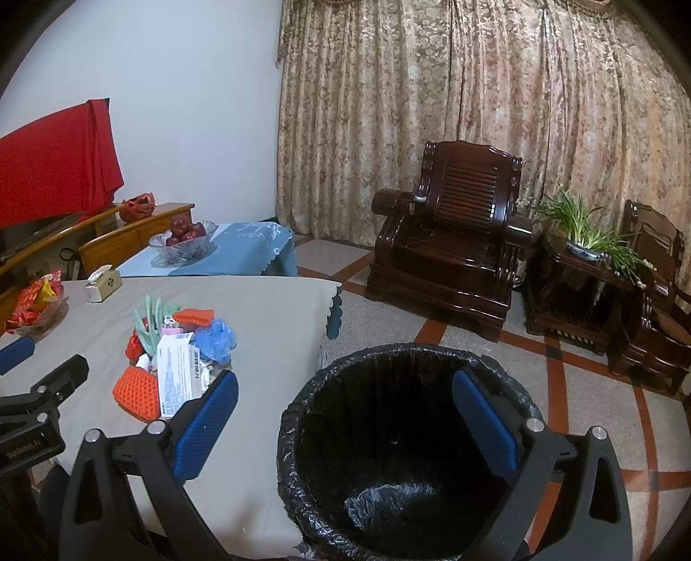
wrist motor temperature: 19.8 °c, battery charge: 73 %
> is the spot at (297,156) more distant from the lens than the bin @ (297,432)
Yes
> Is the spot at (388,309) or the spot at (399,177) the nearer one?
It's the spot at (388,309).
> Distance, the spot at (456,121) to the bin @ (297,432)?
About 2.04 metres, straight-line.
> What's the distance from my viewpoint to the spot at (144,242)?
Roughly 1.22 metres.
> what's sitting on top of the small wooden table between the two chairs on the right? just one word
plant
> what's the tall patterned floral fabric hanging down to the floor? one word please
curtain
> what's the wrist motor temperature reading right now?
19.8 °c
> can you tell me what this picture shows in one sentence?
a robot's grippers are over a table with a pile of mixed items and a black-lined bin, in a room with dark wooden chairs, a potted plant and long patterned curtains.
